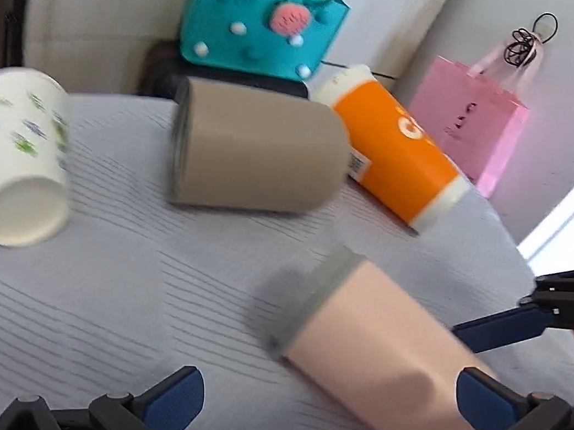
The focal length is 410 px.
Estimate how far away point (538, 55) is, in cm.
76.4
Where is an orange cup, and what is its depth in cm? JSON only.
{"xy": [399, 164], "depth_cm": 29.9}
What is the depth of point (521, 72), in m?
0.801
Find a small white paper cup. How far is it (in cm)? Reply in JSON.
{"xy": [13, 117], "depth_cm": 14.8}
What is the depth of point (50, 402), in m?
0.140
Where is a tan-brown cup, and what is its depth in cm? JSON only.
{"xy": [245, 147], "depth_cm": 21.1}
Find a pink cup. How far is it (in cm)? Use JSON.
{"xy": [353, 331], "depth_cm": 17.1}
